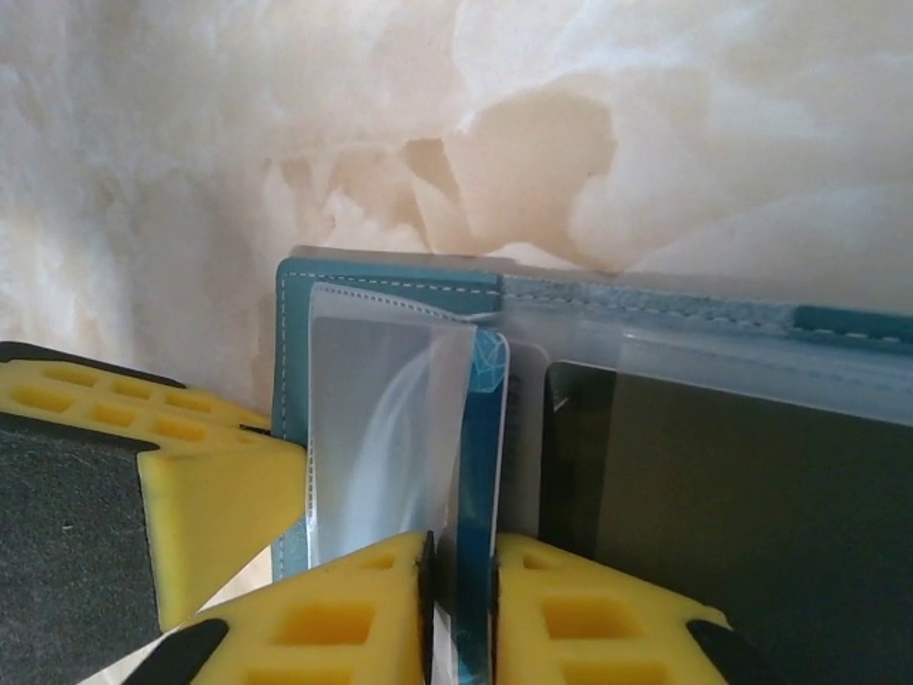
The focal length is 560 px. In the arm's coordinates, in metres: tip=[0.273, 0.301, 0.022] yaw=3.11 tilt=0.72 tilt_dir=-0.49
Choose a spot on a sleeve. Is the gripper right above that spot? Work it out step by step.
Sleeve: at (377, 443)
Spot straight below the gripper: (460, 560)
Gap right in the image ≈ -0.022 m
Gap up in the image ≈ 0.015 m
Image right, in the arm's axes = (cos(yaw), sin(yaw)) = (cos(3.11), sin(3.11)) = (-1.000, 0.032)
Image up, in the arm's axes = (-sin(yaw), cos(yaw)) = (-0.032, -1.000)
Move = gap right * image right + gap up * image up = -0.022 * (-1.000, 0.032) + 0.015 * (-0.032, -1.000) = (0.022, -0.016) m
New position = tip + move = (0.273, 0.301) + (0.022, -0.016) = (0.295, 0.285) m
Length of the move = sqrt(0.022^2 + (-0.016)^2) = 0.027 m
Lined up (within 0.02 m)? 0.027 >= 0.02, so no
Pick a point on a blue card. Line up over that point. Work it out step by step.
Blue card: at (487, 413)
Spot straight below the gripper: (460, 560)
Gap right in the image ≈ 0.007 m
Gap up in the image ≈ 0.027 m
Image right, in the arm's axes = (cos(yaw), sin(yaw)) = (cos(3.11), sin(3.11)) = (-1.000, 0.032)
Image up, in the arm's axes = (-sin(yaw), cos(yaw)) = (-0.032, -1.000)
Move = gap right * image right + gap up * image up = 0.007 * (-1.000, 0.032) + 0.027 * (-0.032, -1.000) = (-0.008, -0.027) m
New position = tip + move = (0.273, 0.301) + (-0.008, -0.027) = (0.265, 0.274) m
Length of the move = sqrt((-0.008)^2 + (-0.027)^2) = 0.028 m
Lined up before the move (within 0.02 m)? 0.028 >= 0.02, so no
